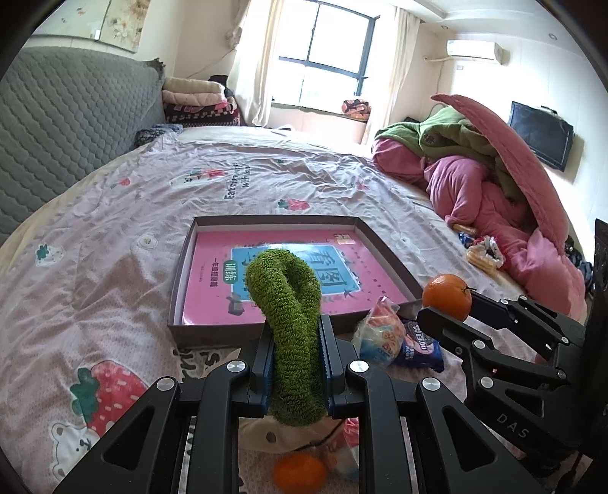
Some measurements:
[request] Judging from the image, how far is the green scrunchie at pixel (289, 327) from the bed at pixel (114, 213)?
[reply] They're about 47.2 centimeters apart.
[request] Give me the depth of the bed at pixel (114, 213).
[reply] 35.9 centimeters from the camera.
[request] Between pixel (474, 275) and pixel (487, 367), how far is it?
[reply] About 40.1 centimeters, straight-line.
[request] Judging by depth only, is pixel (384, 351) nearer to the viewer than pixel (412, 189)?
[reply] yes
